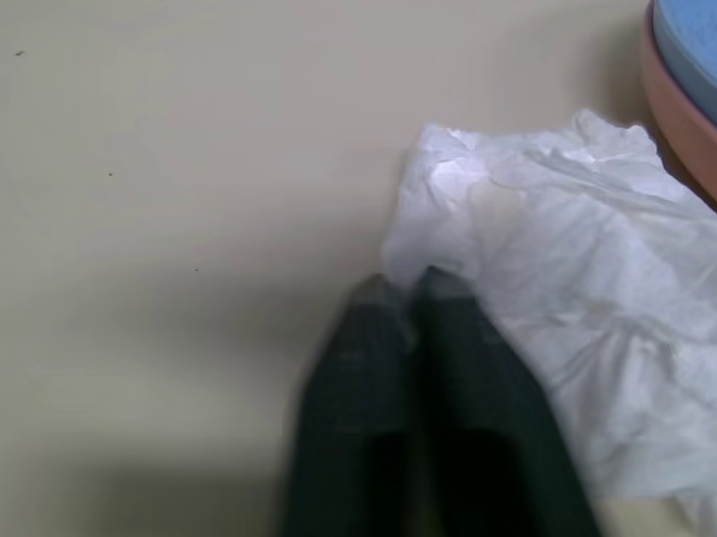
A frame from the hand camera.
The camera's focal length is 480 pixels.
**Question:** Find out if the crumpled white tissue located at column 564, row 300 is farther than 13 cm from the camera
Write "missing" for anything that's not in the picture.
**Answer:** no

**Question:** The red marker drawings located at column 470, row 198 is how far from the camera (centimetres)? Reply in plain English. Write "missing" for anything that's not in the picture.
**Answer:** missing

